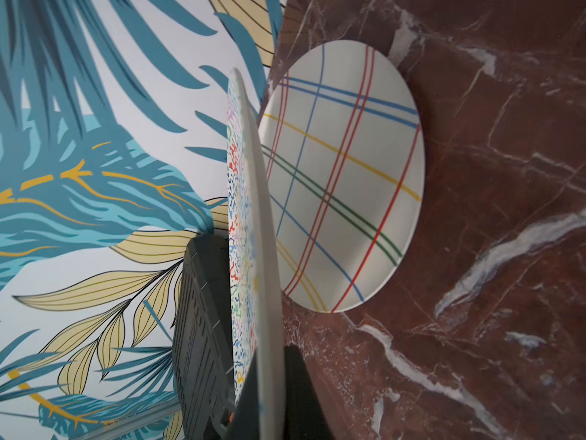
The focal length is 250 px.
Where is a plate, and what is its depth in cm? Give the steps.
Position in the image: (341, 136)
Endpoints: (328, 42), (364, 301)
Apparent size = √((364 − 328)² + (301 − 42)²) = 261 px
True size ≈ 22.5 cm
Depth = focal length × true size / apparent size = 250 × 22.5 / 261 = 21.6 cm
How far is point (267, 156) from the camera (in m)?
0.350
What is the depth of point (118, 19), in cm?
28.5
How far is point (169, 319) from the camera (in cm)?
60.7
